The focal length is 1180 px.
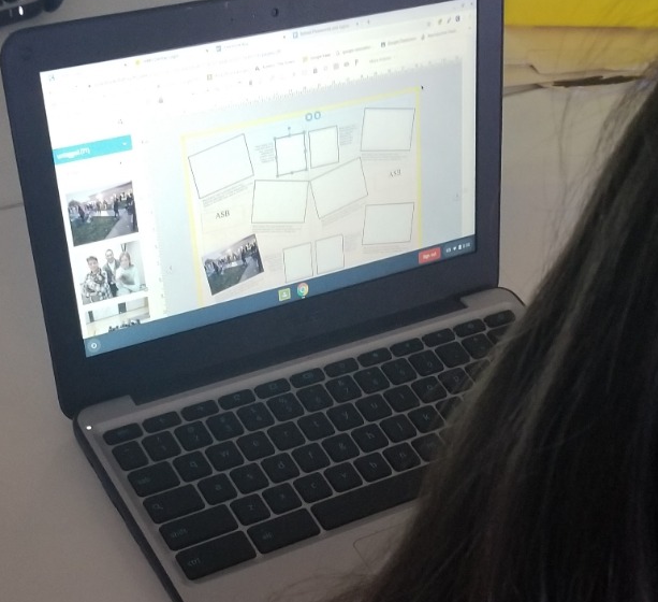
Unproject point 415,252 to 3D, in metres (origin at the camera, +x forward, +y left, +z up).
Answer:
(0.75, -0.06, 0.03)

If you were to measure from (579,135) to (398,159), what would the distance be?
0.86ft

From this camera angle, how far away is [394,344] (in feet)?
2.42

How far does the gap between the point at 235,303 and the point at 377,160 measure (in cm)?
12

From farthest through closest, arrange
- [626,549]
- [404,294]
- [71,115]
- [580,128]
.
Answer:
[580,128] → [404,294] → [71,115] → [626,549]

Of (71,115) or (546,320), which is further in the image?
(71,115)

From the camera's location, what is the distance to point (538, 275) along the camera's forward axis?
82 cm

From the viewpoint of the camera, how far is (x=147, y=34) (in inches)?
24.8

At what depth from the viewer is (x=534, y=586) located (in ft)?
1.30

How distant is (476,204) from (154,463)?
0.88ft

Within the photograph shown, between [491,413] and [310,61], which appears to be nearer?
[491,413]

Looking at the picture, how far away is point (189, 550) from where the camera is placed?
614mm

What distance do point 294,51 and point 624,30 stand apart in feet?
1.51

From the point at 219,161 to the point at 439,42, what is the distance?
0.52ft

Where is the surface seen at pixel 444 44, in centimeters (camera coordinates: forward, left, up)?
(72, -7, 16)

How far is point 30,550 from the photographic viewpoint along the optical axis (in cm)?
62

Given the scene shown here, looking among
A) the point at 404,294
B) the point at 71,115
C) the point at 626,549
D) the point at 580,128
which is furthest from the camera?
the point at 580,128

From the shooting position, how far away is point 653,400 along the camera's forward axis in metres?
0.36

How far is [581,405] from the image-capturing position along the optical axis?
390 mm

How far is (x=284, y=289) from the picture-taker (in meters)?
0.72

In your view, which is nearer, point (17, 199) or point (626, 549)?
point (626, 549)

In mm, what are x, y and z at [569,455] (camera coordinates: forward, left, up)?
(391, -79, -50)

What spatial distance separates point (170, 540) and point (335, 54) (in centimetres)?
29
